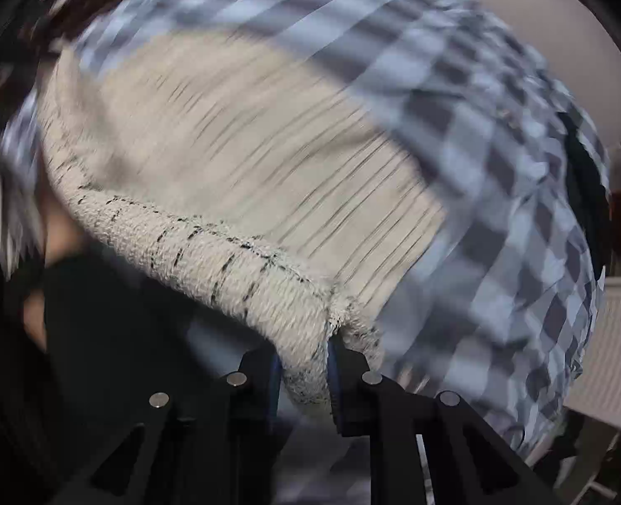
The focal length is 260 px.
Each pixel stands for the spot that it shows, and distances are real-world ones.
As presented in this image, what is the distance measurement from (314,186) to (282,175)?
33 millimetres

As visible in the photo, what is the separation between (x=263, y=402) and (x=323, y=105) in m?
0.287

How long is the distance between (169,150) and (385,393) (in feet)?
0.970

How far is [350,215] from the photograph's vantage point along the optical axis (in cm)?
24.4

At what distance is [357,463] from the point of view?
22.4 cm

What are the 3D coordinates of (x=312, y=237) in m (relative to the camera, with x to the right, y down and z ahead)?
(0.002, -0.014, 0.238)

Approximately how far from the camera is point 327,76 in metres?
0.266

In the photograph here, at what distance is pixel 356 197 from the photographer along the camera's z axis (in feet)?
0.808

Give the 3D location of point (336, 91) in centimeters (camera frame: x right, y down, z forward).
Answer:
(3.2, -19.4, 26.3)

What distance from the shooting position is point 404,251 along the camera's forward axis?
0.251 m

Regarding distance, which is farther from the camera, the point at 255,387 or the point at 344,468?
the point at 344,468

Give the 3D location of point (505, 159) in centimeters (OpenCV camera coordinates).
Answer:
(29.4, -14.5, 28.5)

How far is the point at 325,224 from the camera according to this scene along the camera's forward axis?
240 millimetres

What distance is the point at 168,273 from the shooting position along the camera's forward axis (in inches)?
4.09

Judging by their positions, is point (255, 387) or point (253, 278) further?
point (253, 278)

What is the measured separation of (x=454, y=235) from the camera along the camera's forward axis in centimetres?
26.2

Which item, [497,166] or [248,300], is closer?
[248,300]

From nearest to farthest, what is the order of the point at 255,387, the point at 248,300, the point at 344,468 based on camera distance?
the point at 255,387 < the point at 248,300 < the point at 344,468

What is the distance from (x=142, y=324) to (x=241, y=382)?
21.9 cm

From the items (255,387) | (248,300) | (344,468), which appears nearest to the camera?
(255,387)

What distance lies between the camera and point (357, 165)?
0.822ft

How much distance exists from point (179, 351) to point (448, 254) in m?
0.307

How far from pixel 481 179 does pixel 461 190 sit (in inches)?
1.89
